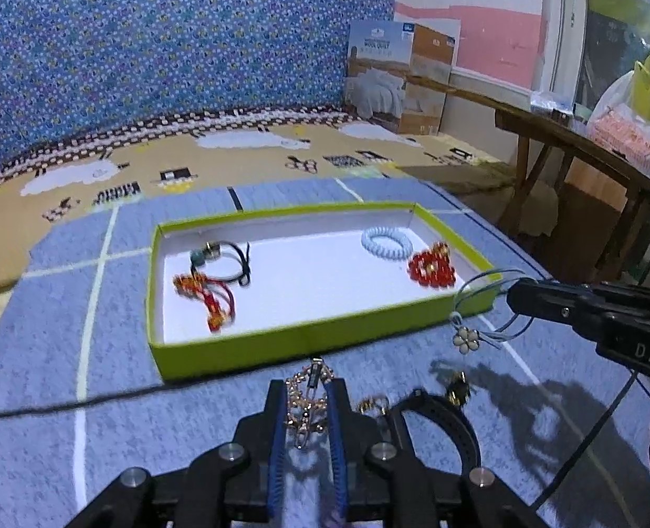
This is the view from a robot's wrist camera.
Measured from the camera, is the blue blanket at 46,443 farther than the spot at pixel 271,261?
No.
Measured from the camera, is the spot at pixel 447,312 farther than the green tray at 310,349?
Yes.
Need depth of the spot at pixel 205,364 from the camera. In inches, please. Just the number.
6.7
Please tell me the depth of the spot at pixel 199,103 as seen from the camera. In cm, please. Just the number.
117.1
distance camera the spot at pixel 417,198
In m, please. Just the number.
0.458
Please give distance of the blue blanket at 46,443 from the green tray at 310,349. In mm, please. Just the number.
180
